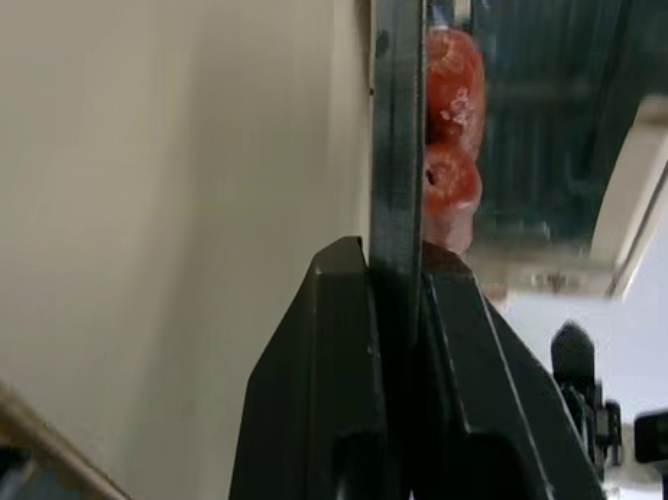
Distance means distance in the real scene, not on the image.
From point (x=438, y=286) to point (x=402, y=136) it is 0.8 inches.
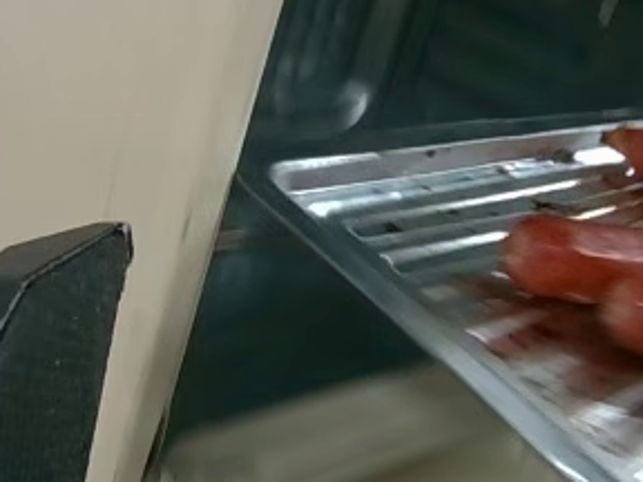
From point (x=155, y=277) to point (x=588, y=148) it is 7.0 inches.
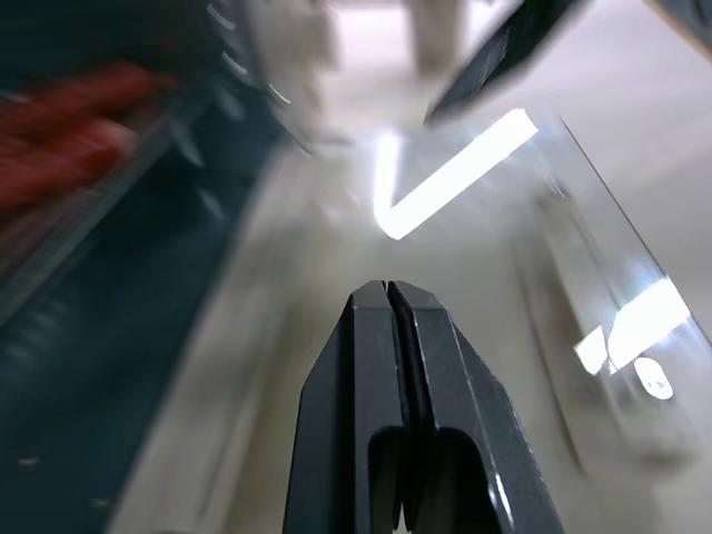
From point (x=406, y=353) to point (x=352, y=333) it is 0.4 inches.
